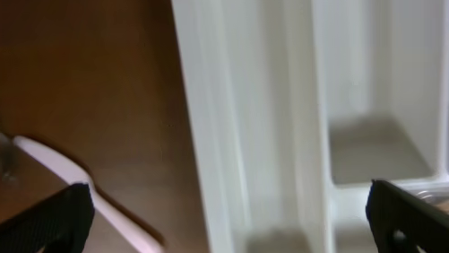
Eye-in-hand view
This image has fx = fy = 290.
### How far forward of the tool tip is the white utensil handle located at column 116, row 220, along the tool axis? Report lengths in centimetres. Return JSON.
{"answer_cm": 13.2}

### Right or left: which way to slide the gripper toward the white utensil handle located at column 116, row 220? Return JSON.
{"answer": "left"}

